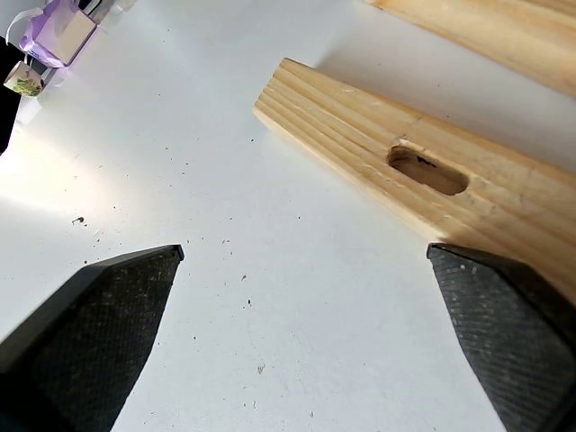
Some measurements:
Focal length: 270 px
Depth check: is the point at (x=44, y=41) in front of the point at (x=306, y=346) from the camera's point of view?

nope

Depth check: is the point at (x=211, y=297) in front of the point at (x=164, y=190) from the camera's point of view?

yep

Depth check: is the point at (x=226, y=274) in front of the point at (x=503, y=404) from the camera's point of view?

nope

Range to the point at (x=406, y=323)? Use centimeters. A rough figure will do.

10 cm

